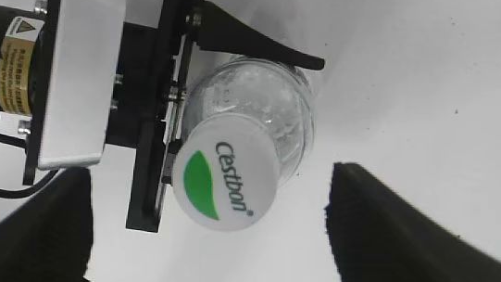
Along the gripper's pointing direction, the cap seen at column 227, row 166 lies ahead of the fingertips by 0.9 cm.
Getting the TCP in line with the bottle seen at column 247, row 129 takes 1.1 cm right and 1.2 cm up.
For a straight-on approach to the cap seen at column 227, row 166, shift the end effector 0.5 cm right and 0.4 cm up.
